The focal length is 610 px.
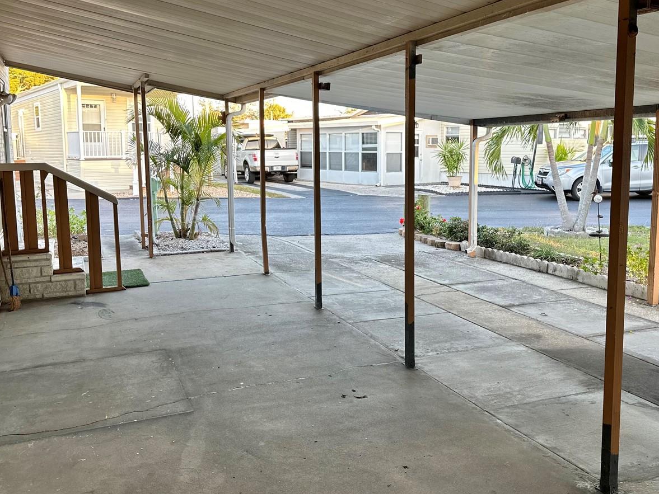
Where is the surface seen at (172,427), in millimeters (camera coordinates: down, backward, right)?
(1010, -3498, -881)

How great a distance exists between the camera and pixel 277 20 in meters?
4.10

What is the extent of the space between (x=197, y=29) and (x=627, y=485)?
4.12 metres

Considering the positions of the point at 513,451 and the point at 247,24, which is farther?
the point at 247,24

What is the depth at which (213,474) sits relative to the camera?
299 cm

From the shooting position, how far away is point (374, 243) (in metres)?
10.2

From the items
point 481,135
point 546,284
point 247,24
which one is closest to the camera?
point 247,24

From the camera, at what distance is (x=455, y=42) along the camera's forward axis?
157 inches

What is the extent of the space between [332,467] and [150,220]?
6382 mm

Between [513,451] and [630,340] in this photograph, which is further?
[630,340]

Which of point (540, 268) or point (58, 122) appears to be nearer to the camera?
point (540, 268)

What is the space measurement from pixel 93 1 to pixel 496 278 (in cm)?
536

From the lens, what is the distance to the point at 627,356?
4.60 metres

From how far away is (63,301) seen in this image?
21.0 ft

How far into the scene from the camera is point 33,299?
21.2ft

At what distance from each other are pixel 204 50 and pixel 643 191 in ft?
45.4

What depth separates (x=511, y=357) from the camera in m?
4.59

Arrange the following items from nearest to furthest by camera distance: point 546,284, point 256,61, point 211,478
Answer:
1. point 211,478
2. point 256,61
3. point 546,284

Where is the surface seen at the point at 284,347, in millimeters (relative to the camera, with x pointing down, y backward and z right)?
(783, -4819, -353)

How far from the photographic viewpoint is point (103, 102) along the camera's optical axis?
1955 cm

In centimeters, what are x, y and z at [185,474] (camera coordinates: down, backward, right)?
(109, -300, -69)

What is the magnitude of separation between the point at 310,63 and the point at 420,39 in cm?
179

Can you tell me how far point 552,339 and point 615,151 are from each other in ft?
8.97
